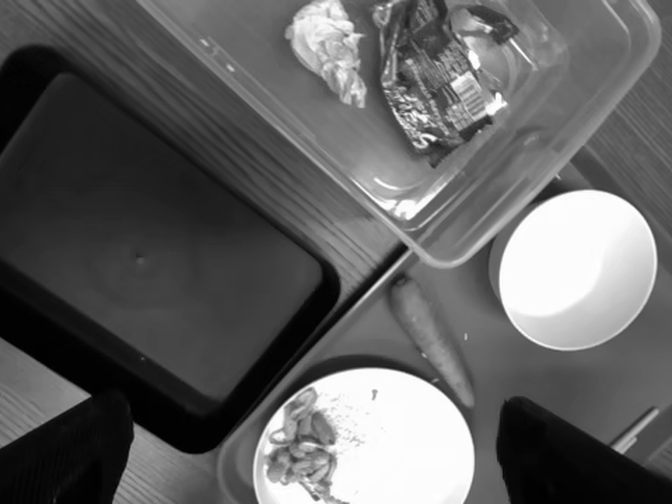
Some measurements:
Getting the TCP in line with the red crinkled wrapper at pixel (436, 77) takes 85 mm to the right and 42 mm up.
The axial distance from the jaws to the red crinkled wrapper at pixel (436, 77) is 273 mm.
